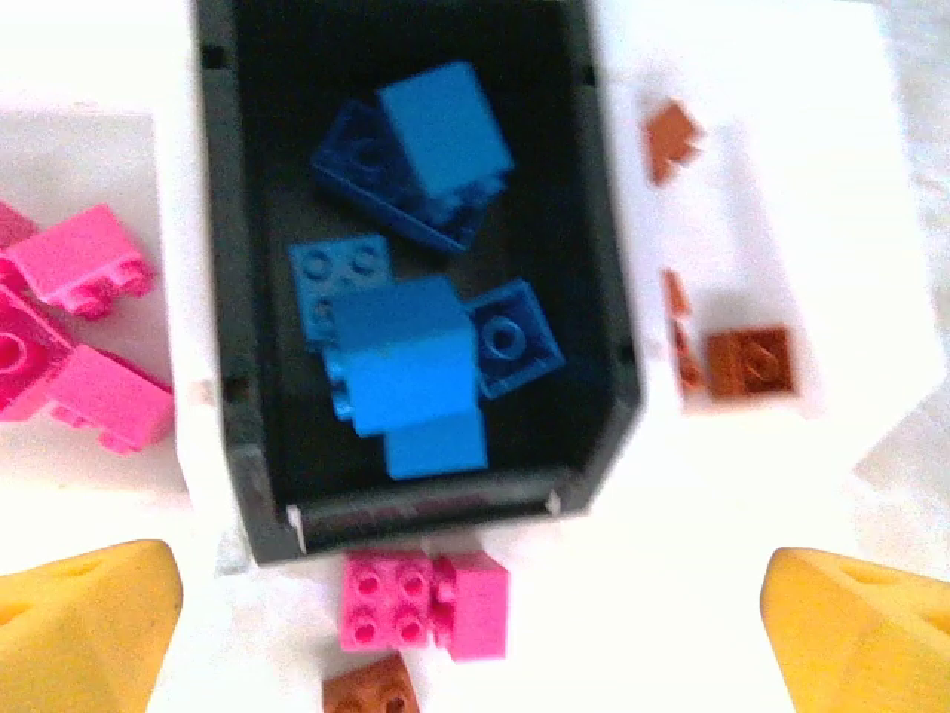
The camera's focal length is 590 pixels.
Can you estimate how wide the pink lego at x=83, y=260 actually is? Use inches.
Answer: ~1.3 in
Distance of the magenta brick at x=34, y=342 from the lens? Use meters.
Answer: ~0.187 m
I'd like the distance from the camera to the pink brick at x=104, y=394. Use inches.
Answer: ~7.2 in
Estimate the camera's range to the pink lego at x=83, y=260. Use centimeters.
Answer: ~18.4 cm
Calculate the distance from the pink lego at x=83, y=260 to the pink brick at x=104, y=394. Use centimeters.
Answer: ~4.3 cm
